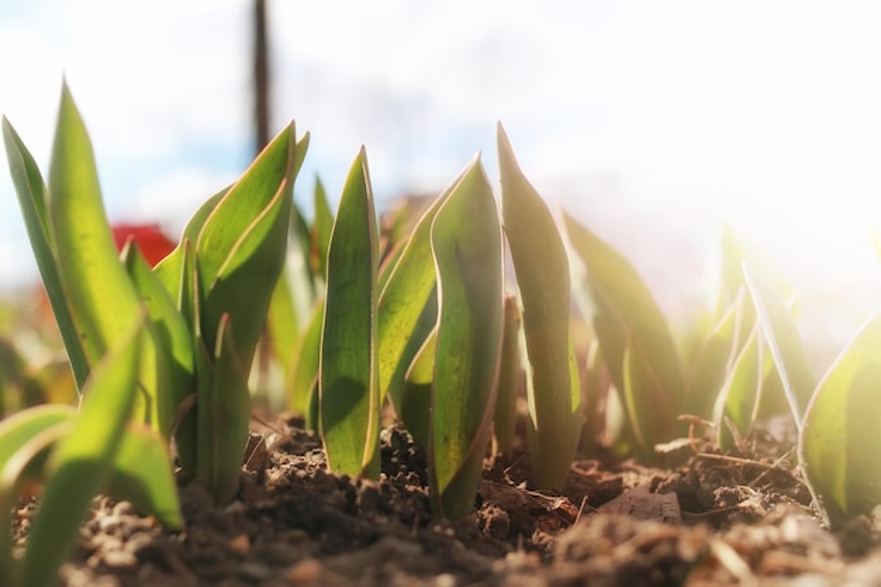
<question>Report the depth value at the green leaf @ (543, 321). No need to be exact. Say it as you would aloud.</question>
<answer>Fifteen inches</answer>
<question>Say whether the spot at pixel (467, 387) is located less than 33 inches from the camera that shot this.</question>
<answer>Yes</answer>
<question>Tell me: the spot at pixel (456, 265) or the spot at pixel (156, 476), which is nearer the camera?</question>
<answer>The spot at pixel (156, 476)</answer>
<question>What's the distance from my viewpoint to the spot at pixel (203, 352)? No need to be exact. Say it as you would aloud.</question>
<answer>Thirteen inches</answer>
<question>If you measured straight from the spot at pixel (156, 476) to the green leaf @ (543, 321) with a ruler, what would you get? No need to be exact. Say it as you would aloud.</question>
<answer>Five inches</answer>
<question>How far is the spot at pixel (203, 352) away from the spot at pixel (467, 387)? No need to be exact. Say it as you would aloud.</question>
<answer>Three inches</answer>
